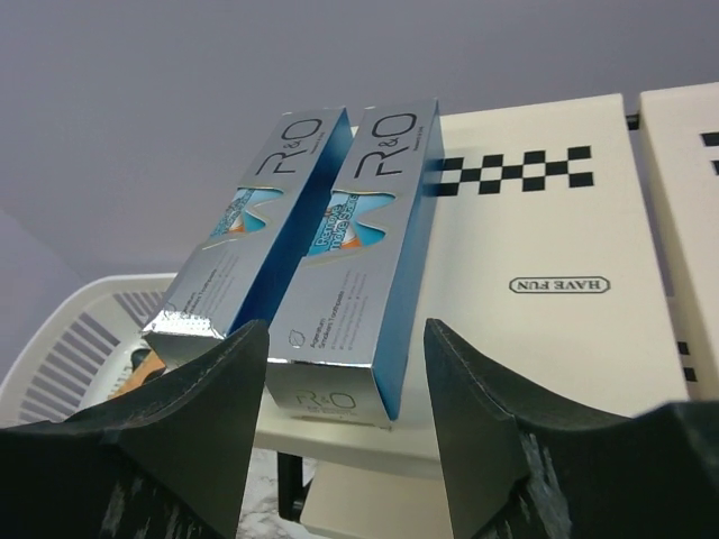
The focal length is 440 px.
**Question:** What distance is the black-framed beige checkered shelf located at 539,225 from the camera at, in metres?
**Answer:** 0.229 m.

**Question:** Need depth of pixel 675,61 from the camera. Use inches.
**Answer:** 13.7 in.

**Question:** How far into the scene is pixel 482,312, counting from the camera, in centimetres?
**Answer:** 20.3 cm.

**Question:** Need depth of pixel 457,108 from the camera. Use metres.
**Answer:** 0.423 m.

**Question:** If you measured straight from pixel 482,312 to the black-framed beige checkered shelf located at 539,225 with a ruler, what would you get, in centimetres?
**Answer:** 6.3 cm.

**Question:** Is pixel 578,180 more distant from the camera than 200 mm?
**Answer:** Yes.

